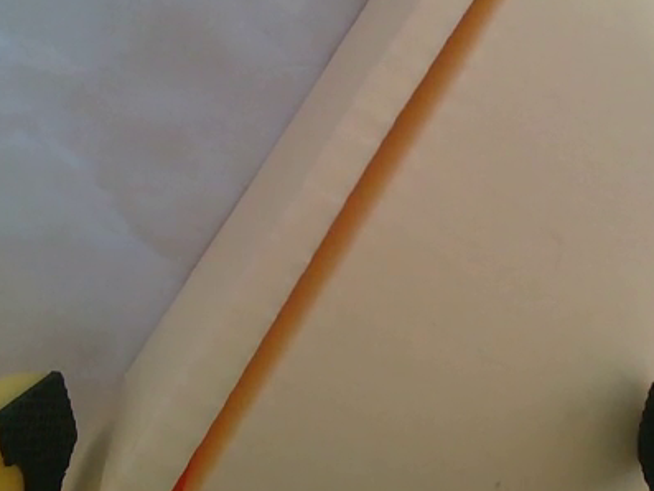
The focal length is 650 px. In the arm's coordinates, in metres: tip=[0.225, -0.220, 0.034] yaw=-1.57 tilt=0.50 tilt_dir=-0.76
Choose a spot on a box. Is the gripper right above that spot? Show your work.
Box: pixel (575, 236)
Going straight down, the gripper lands at: (355, 411)
Error right in the image ≈ 0.027 m
Error up in the image ≈ 0.027 m
Image right, in the arm's axes = (cos(yaw), sin(yaw)) = (cos(-1.57), sin(-1.57)) = (0.001, -1.000)
Image up, in the arm's axes = (-sin(yaw), cos(yaw)) = (1.000, 0.001)
Move = error right * image right + error up * image up = 0.027 * (0.001, -1.000) + 0.027 * (1.000, 0.001) = (0.027, -0.027) m
New position = tip + move = (0.225, -0.220) + (0.027, -0.027) = (0.252, -0.247) m
Length of the move = sqrt(0.027^2 + (-0.027)^2) = 0.038 m
Lined up (within 0.02 m)? 0.038 >= 0.02, so no
